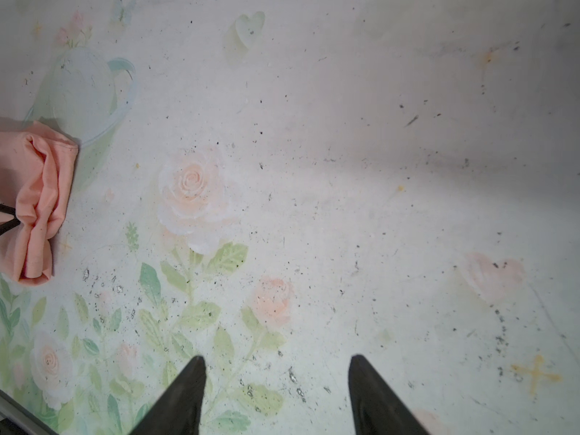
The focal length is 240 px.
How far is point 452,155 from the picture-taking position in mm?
193

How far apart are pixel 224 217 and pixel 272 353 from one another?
0.448 feet

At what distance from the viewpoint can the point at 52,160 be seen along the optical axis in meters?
0.331

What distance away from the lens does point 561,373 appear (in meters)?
0.168

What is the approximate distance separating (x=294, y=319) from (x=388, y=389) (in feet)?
0.534

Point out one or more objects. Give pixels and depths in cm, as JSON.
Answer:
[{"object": "shirt", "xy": [11, 180], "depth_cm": 34.6}]

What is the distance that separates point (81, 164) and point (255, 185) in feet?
0.914

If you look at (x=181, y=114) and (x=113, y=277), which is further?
(x=113, y=277)

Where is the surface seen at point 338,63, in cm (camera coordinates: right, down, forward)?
(4.1, -12.6, 22.2)

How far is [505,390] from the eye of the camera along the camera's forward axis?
0.580 ft

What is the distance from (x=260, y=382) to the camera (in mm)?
237

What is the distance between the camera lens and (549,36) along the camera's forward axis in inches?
7.02

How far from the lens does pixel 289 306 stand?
230 mm

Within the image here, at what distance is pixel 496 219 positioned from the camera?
7.19 inches

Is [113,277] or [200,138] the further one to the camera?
[113,277]

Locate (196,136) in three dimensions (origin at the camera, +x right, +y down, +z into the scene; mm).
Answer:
(-105, -83, 270)

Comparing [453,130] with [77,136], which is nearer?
[453,130]

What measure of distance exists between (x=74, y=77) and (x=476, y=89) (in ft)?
1.580
